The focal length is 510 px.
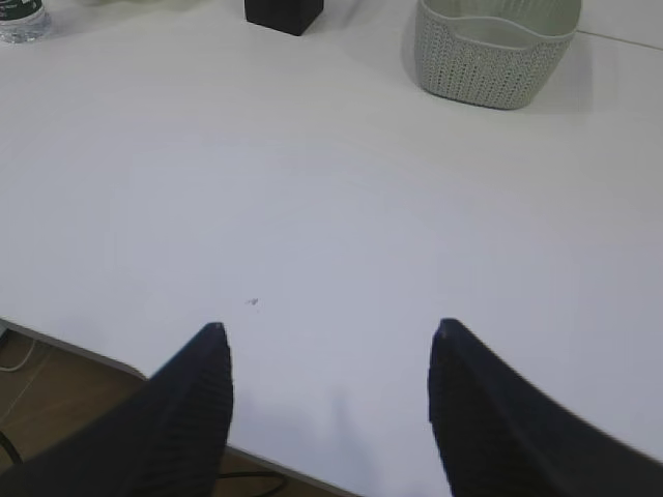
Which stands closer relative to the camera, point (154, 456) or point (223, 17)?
point (154, 456)

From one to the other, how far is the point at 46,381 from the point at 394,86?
42.3 centimetres

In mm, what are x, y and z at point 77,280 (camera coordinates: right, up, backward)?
(-188, -38, -376)

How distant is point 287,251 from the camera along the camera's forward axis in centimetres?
40.1

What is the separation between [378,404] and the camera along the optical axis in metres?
0.33

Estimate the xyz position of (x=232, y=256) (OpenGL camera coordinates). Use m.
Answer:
(-0.079, -0.022, -0.395)

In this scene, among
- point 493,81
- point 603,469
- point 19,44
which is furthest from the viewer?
point 19,44

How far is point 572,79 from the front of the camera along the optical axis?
0.57m

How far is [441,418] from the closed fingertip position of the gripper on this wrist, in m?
0.03

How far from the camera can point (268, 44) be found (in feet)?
1.92

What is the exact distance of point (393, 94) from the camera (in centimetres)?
53.7

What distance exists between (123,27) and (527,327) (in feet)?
1.75

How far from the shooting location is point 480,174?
46.7 centimetres

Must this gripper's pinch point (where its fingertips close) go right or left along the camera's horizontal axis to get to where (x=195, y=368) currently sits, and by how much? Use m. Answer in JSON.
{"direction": "left", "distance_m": 0.024}

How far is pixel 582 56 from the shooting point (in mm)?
599

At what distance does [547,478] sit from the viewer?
0.06 m

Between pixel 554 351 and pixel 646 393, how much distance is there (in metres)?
0.06

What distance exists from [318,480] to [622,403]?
0.21 m

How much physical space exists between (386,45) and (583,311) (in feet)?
1.21

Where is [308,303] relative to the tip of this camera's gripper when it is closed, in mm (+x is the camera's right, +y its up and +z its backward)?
(-17, -30, -252)

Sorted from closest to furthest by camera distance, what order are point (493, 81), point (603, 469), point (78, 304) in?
1. point (603, 469)
2. point (78, 304)
3. point (493, 81)

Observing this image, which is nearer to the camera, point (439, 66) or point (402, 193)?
point (402, 193)

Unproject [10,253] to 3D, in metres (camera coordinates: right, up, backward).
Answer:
(-0.244, -0.019, -0.388)

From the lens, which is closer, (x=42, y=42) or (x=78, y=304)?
(x=78, y=304)

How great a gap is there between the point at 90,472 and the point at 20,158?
18.25 inches

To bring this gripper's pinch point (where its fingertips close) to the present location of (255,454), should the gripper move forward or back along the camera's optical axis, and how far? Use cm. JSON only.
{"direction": "forward", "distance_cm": 18.8}

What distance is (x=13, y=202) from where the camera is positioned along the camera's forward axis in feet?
1.37
